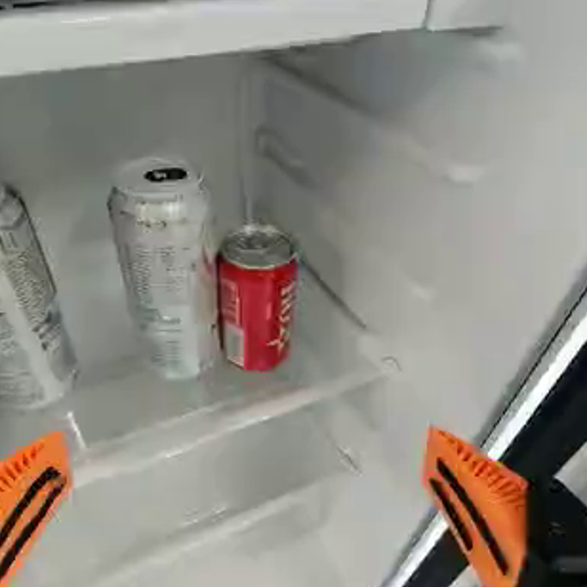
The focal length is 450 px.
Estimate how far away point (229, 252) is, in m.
0.31
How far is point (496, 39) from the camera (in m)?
0.22
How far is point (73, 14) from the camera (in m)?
0.15
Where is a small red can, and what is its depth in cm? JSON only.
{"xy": [256, 265], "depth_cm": 30.0}
